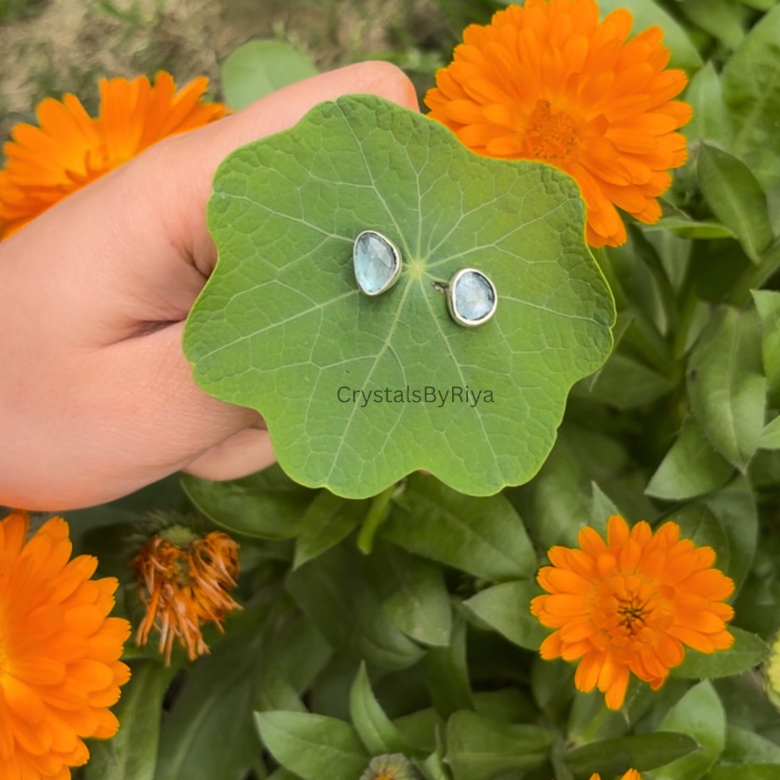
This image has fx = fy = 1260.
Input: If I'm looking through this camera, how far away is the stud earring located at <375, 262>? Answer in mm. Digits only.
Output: 206
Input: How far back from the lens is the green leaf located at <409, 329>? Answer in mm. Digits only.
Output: 217
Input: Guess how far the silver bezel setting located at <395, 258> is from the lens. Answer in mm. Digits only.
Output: 206
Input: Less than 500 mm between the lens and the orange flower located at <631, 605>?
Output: yes
